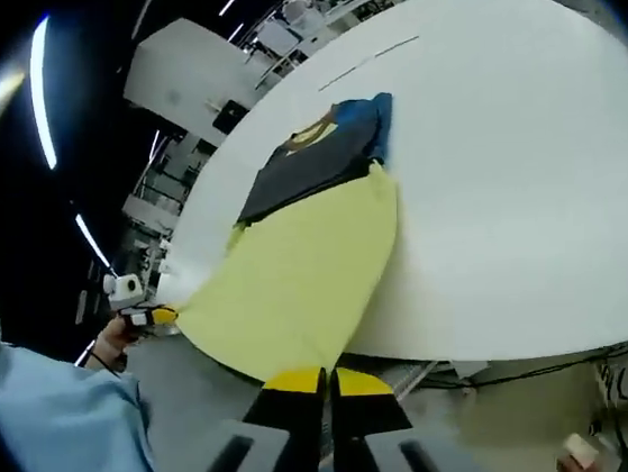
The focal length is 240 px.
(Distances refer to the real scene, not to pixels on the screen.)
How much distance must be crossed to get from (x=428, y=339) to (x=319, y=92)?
1.917 feet

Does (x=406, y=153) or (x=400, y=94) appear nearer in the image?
(x=406, y=153)

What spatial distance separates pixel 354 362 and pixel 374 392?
0.11m

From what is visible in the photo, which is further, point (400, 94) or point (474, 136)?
point (400, 94)

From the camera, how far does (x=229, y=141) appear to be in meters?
1.28

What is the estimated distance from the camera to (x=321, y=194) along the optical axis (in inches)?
11.25

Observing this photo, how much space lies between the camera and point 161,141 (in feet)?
14.45

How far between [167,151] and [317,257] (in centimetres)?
597.0

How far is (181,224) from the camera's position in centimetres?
138.5

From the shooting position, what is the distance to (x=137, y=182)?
4547 mm

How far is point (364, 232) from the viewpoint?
8.14 inches

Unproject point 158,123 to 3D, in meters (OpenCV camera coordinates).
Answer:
(-2.323, -1.745, 2.701)

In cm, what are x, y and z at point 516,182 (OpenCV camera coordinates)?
(15.3, -4.6, 12.9)

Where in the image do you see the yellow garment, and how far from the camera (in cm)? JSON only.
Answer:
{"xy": [301, 278], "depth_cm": 21.9}

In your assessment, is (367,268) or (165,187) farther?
(165,187)

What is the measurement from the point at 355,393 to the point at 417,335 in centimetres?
9.0

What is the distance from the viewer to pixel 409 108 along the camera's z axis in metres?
0.26

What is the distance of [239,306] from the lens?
0.26m
